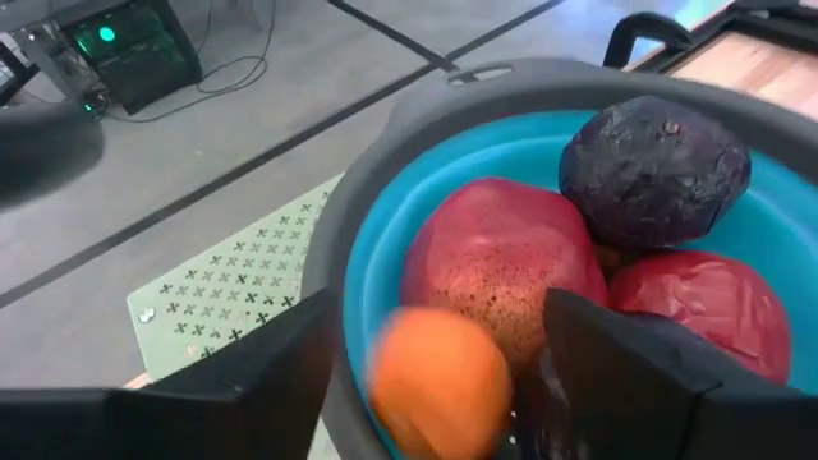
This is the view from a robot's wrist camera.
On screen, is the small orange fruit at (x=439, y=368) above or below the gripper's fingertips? Below
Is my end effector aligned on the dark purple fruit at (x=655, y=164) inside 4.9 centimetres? No
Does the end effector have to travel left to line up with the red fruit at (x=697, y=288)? No
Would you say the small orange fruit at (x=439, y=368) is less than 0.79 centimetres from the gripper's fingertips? No
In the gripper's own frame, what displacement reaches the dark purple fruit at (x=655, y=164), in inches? Right 3.1 inches, up 1.1 inches, forward 2.1 inches
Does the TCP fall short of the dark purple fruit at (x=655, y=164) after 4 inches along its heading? No
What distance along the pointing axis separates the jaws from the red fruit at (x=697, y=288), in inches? About 1.2 inches
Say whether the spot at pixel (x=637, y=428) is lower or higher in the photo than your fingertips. Lower
